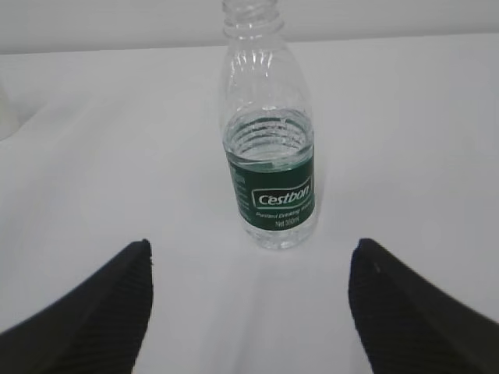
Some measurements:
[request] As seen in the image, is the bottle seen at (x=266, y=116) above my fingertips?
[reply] yes
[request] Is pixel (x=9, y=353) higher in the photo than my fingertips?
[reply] no
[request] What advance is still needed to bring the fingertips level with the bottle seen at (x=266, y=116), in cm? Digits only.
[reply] 11.6
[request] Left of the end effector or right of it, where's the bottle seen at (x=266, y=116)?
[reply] right
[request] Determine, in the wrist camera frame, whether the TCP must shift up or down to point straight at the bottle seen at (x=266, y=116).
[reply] up
